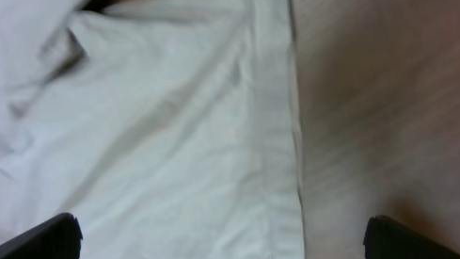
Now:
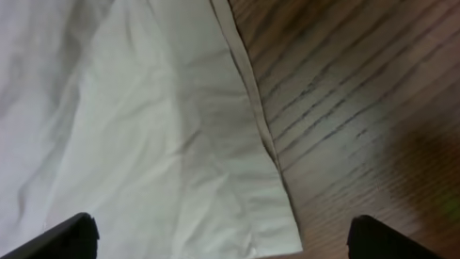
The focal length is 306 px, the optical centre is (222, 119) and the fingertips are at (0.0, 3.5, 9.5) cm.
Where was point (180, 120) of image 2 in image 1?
[247, 162]
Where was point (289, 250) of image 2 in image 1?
out of view
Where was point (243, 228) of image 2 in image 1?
[267, 244]
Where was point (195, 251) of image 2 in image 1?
[227, 254]
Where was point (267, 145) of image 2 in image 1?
[299, 191]
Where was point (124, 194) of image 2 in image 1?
[191, 202]
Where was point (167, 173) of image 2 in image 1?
[227, 194]
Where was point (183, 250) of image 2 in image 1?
[219, 252]
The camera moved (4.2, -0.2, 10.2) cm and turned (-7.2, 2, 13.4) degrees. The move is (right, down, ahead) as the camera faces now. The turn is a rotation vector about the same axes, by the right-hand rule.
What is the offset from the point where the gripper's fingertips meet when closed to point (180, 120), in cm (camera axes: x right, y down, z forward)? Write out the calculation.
Same point in image 1: (247, 162)
Lens distortion: small
With the camera's turn undone = (247, 162) rotated by (7.2, -2, -13.4) degrees = (241, 118)
Shift in x = 241 - 180 = 61 px
Pixels from centre = 241 - 222 = 19 px
Depth = (focal length * move right - pixels from centre * move ahead) / shift = (306 * 4.2 - 19 * 10.2) / 61 = (1285.2 - 193.8) / 61 = 1091.4 / 61 = 17.9 cm
Right of the camera = (x - centre x) * depth / focal length = (180 - 222) * 17.9 / 306 = -2.5 cm
Down from the camera = (y - centre y) * depth / focal length = (120 - 119) * 17.9 / 306 = 0.1 cm
Offset = (right, down, depth) - fingertips = (-2.5, 0.1, 17.9) - (0.0, 3.5, 9.5) = (-2.5, -3.4, 8.4) cm
Is that point where the fingertips would close? no
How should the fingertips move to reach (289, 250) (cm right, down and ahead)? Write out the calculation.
Same point in image 1: out of view, so can't triangulate
Depth: about 21.2 cm
Right of the camera = (x - centre x) * depth / focal length = (289 - 222) * 21.2 / 306 = 4.6 cm
Down from the camera = (y - centre y) * depth / focal length = (250 - 119) * 21.2 / 306 = 9.1 cm
Offset = (right, down, depth) - fingertips = (4.6, 9.1, 21.2) - (0.0, 3.5, 9.5) = (4.6, 5.6, 11.7) cm
Is that point where the fingertips would close? no
